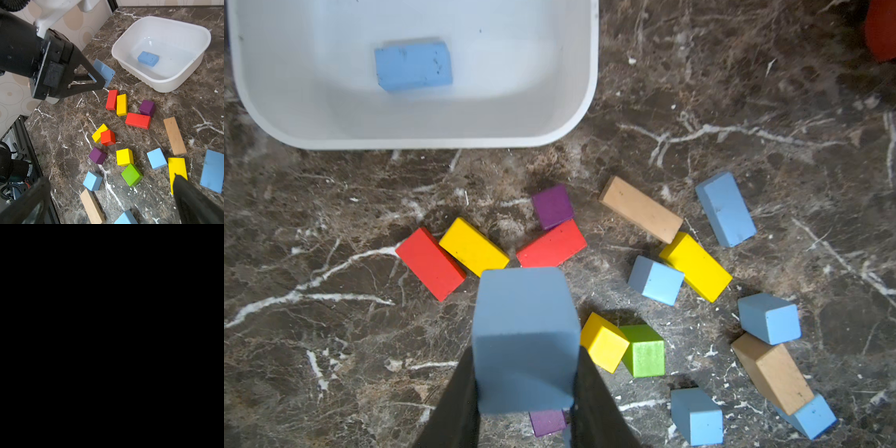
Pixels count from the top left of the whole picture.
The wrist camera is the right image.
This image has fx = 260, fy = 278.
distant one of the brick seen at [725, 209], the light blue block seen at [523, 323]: The brick.
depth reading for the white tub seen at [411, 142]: 18 centimeters.
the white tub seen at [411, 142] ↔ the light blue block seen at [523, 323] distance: 15 centimeters.
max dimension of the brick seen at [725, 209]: 6 centimeters.
